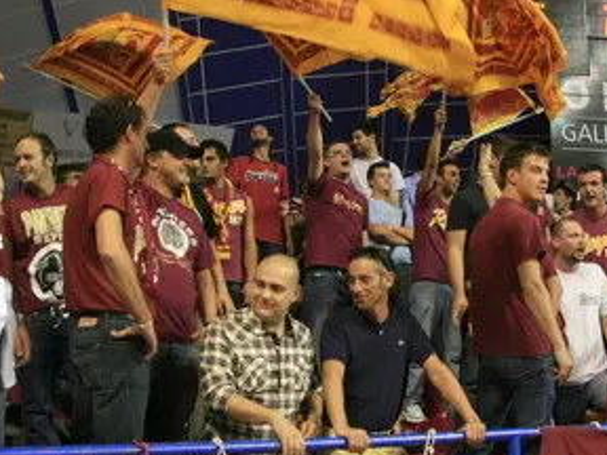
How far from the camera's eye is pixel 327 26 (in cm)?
565

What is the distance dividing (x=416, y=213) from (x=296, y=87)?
974 centimetres

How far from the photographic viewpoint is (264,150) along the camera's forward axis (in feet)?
36.8

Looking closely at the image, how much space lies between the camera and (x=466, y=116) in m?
18.6

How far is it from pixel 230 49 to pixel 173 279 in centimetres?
1231

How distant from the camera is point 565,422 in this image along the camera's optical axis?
7.57 meters

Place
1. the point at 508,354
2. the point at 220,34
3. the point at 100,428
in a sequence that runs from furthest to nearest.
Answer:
1. the point at 220,34
2. the point at 508,354
3. the point at 100,428

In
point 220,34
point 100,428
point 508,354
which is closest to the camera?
point 100,428

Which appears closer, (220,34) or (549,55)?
(549,55)

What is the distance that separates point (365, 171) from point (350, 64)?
7.49m

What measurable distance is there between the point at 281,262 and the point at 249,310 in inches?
10.6

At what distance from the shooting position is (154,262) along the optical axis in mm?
5774

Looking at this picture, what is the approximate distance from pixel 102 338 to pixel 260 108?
1346 centimetres

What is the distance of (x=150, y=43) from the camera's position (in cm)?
765

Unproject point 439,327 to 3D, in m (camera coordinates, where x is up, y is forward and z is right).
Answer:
(-0.73, 8.57, 0.99)

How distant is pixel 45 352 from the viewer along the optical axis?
6459 mm

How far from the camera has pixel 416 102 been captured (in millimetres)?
10784

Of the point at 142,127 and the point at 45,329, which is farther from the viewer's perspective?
the point at 45,329

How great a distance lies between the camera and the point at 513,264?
6.26 m

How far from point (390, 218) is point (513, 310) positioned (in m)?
3.99

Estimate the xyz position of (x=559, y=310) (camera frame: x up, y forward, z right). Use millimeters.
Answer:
(-531, 7434, 1631)

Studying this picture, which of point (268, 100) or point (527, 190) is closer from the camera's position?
point (527, 190)

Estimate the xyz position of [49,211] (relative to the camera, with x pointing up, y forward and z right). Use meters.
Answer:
(0.09, 7.04, -1.48)
